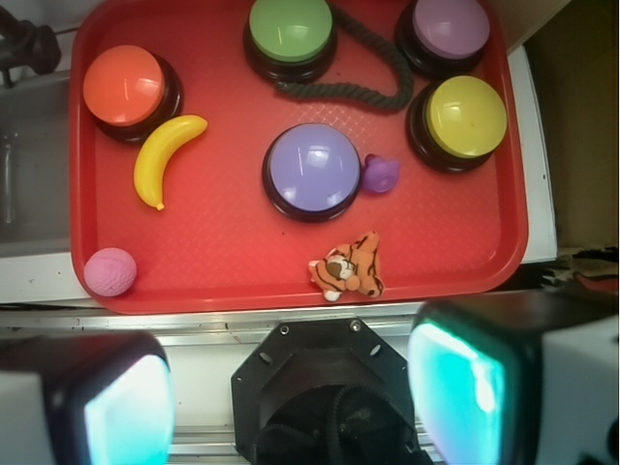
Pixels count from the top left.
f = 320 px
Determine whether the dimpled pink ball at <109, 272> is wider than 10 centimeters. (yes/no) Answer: No
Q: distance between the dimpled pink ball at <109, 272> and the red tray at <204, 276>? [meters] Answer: 0.078 meters
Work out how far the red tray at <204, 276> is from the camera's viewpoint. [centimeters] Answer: 29.1 centimeters
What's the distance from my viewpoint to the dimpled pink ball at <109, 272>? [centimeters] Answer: 25.9 centimeters
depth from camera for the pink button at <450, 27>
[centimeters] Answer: 27.4 centimeters
